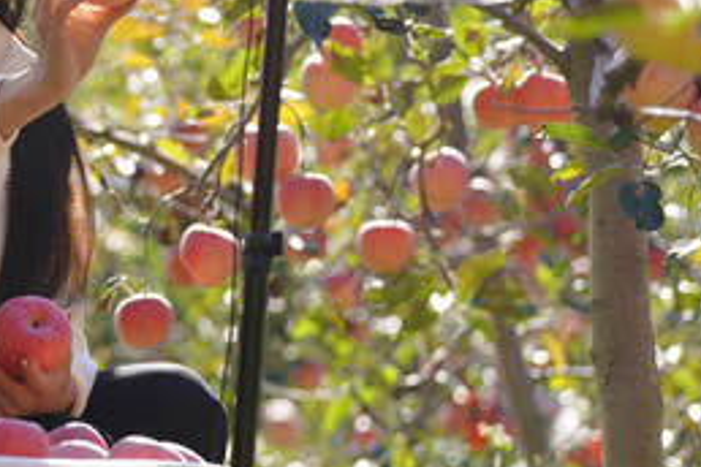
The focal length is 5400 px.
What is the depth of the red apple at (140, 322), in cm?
526.7
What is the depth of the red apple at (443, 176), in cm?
568.3
